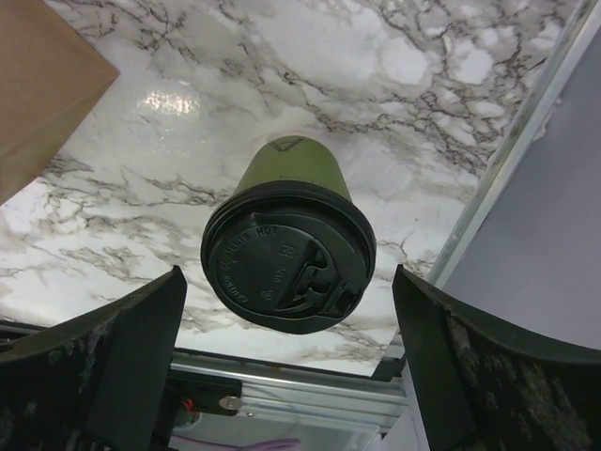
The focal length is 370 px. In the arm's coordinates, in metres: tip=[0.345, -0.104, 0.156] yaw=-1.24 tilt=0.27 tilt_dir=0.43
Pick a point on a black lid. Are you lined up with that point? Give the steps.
Black lid: pixel (288, 248)
Spot straight below the gripper: (291, 237)
Gap right in the picture ~ -0.001 m
Gap up in the picture ~ -0.007 m
Picture right, in the arm's axes = (cos(yaw), sin(yaw)) = (cos(-1.24), sin(-1.24)) = (0.325, -0.946)
Picture up, in the arm's axes = (-sin(yaw), cos(yaw)) = (0.946, 0.325)
Move = gap right * picture right + gap up * picture up = -0.001 * (0.325, -0.946) + (-0.007) * (0.946, 0.325) = (-0.007, -0.001) m
Target = tip + move = (0.345, -0.104) + (-0.007, -0.001) = (0.338, -0.105) m
Distance to move = sqrt((-0.007)**2 + (-0.001)**2) = 0.007 m
Lined up (within 0.02 m)? 0.007 < 0.02, so yes
